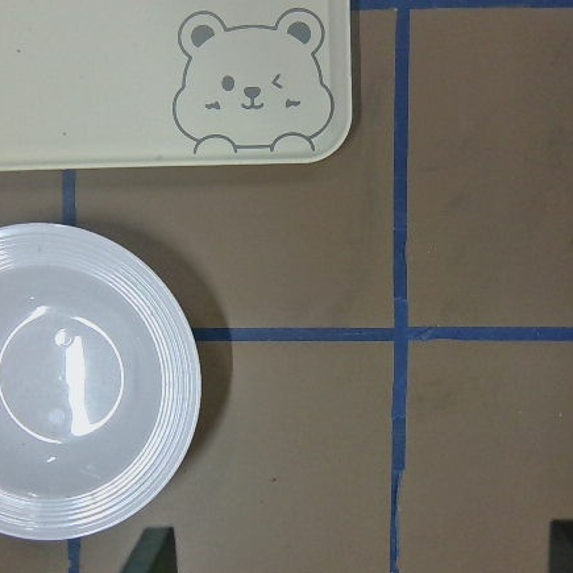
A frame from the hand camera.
Give the horizontal offset in the image from the fingertips to the round plate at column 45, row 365. (in mm) 210 left
In this camera frame, is the tray at column 8, row 84 above or below where the gripper is pointing, i.e. should it move up or down? up
Tell me whether the jaws would still fall short of the round plate once pushed 700 mm along their axis. No.
How far is the tray at column 8, row 84 displaced sideways from the gripper fingers? (in mm) 234 left
how far is the tray at column 8, row 84 in front of gripper along the direction its pointing
(in mm) Number only. 299
